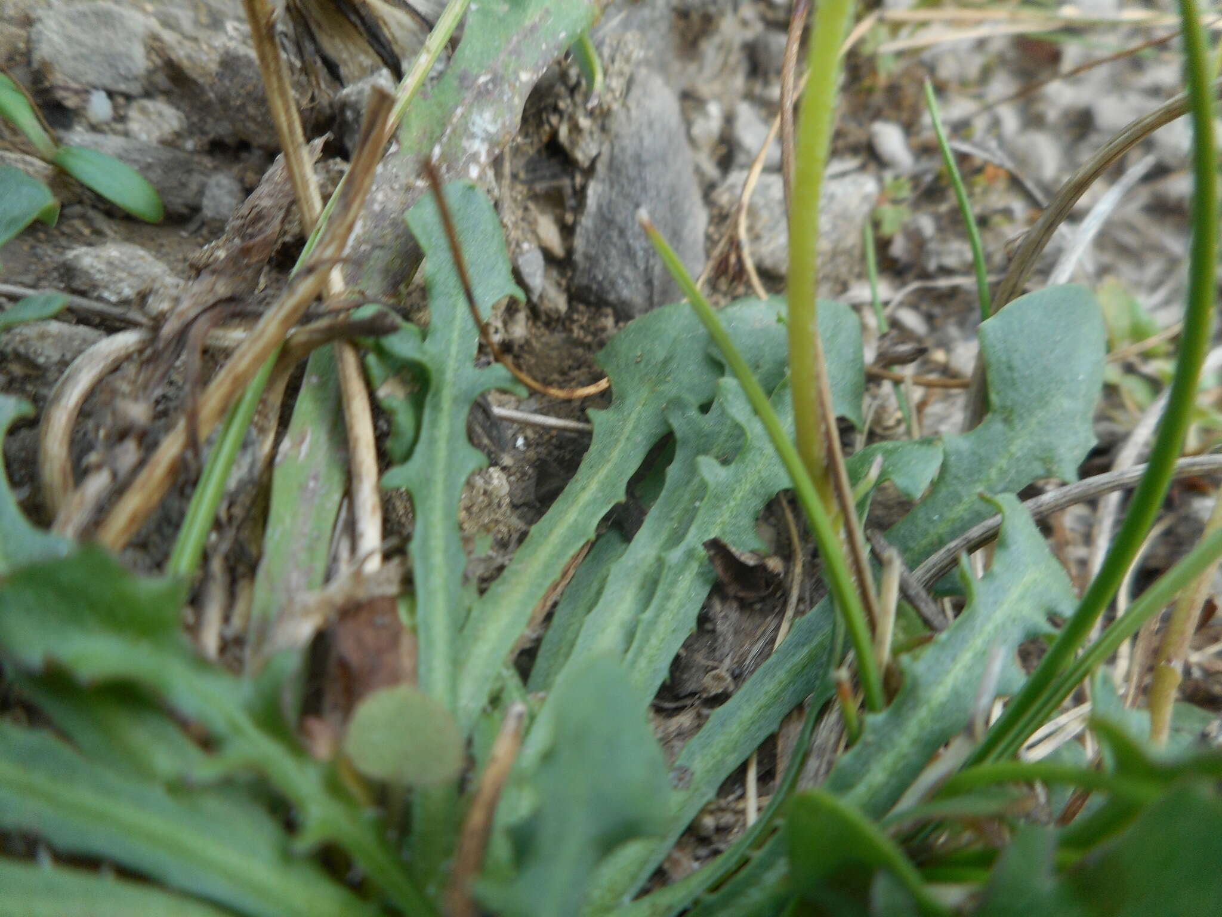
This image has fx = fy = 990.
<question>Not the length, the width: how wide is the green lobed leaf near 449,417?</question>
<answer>1.2 cm.</answer>
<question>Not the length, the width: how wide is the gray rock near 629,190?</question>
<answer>1.9 cm.</answer>
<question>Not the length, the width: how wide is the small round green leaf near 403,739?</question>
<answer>1.0 cm.</answer>
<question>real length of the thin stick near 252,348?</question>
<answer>5.4 cm.</answer>
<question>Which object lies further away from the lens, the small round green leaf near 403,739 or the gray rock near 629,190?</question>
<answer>The gray rock.</answer>
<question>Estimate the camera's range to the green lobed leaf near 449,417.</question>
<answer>11.3 cm.</answer>
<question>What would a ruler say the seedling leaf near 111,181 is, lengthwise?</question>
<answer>1.6 cm.</answer>
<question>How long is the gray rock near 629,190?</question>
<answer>3.8 cm.</answer>
